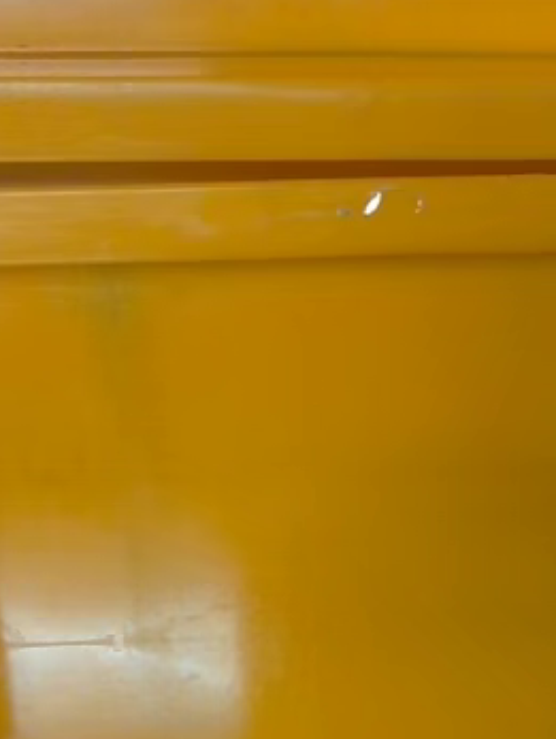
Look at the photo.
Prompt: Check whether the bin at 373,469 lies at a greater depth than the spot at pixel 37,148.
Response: Yes

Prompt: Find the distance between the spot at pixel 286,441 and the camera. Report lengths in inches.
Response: The camera is 10 inches from the spot at pixel 286,441.

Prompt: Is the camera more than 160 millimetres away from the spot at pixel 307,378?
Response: Yes

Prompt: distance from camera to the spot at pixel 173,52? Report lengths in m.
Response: The depth is 0.22 metres.

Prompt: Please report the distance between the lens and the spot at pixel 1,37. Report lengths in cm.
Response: About 22 centimetres from the camera.

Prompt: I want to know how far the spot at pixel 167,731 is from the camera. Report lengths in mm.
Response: Looks like 285 millimetres.

